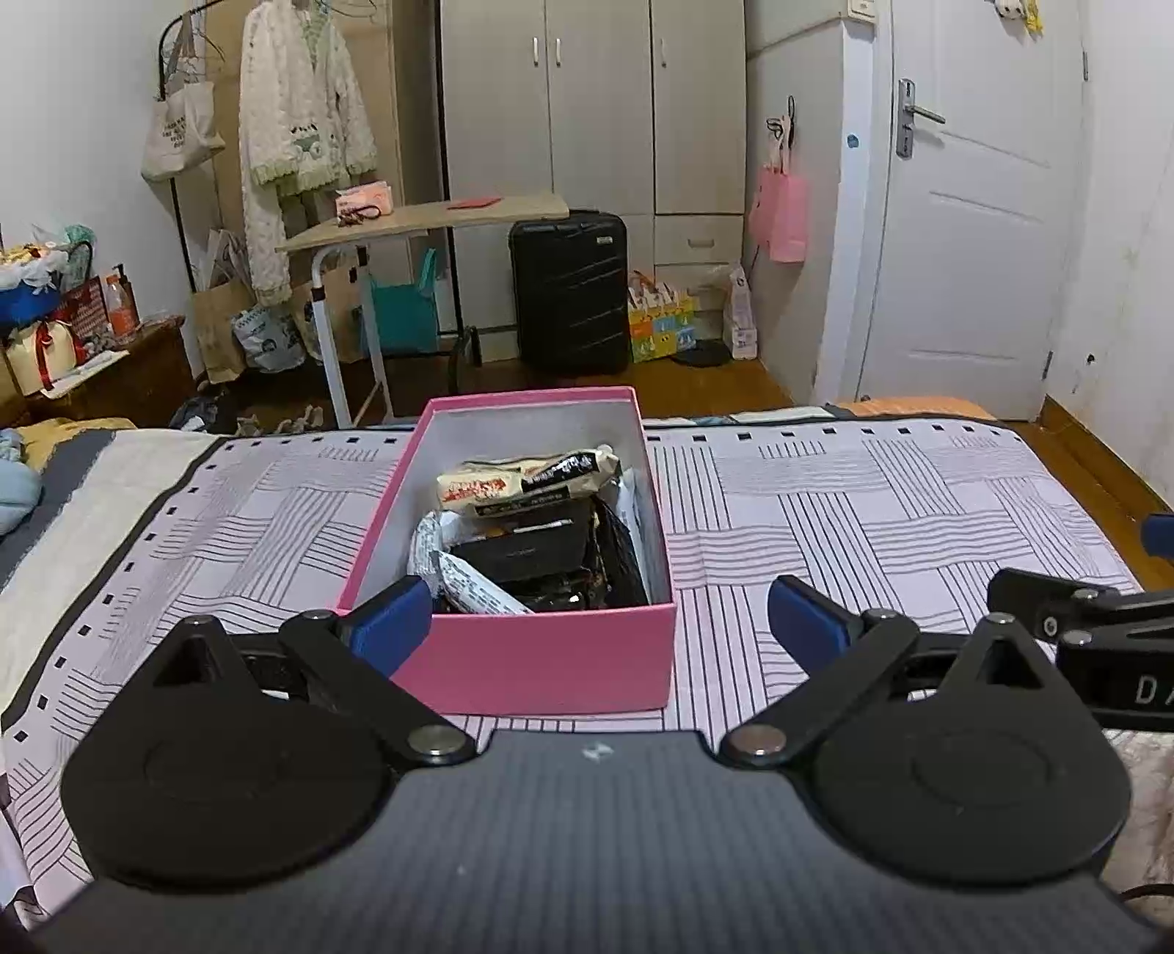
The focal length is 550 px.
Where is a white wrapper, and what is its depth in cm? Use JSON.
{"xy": [478, 588], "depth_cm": 33.4}
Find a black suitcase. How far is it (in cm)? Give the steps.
Position in the image: (571, 290)
Opposite edges: (513, 295), (628, 291)
Span in pixels = √((628 - 513)² + (295 - 291)²) = 115 px
Actual span ≈ 36.1 cm
Depth = focal length · actual span / span in pixels = 550 · 36.1 / 115 = 172.7 cm
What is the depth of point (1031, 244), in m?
1.207
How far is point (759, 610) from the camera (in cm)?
41.6
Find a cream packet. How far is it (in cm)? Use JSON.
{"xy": [525, 481], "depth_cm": 43.2}
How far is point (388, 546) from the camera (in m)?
0.395
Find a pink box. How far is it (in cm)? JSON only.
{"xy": [544, 661], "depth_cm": 31.1}
